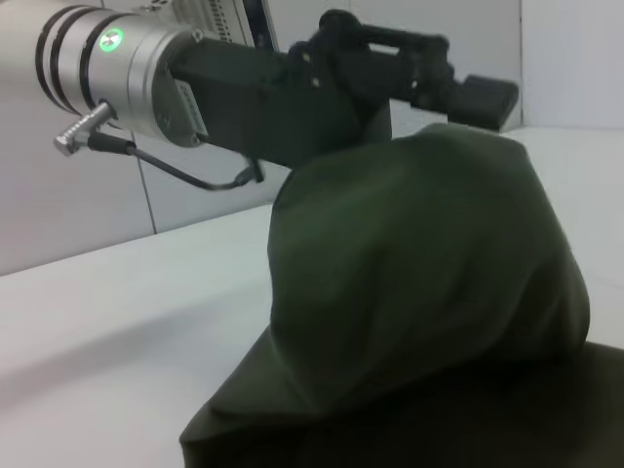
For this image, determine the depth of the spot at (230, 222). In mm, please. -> Approximately 831 millimetres.
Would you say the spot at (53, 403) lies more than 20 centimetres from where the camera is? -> yes
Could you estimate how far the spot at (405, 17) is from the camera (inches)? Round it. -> Roughly 39 inches.
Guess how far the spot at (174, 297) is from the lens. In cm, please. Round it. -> The depth is 59 centimetres.
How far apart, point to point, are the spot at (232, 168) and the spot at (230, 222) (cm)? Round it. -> About 9 centimetres apart.
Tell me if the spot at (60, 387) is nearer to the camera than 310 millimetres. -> no
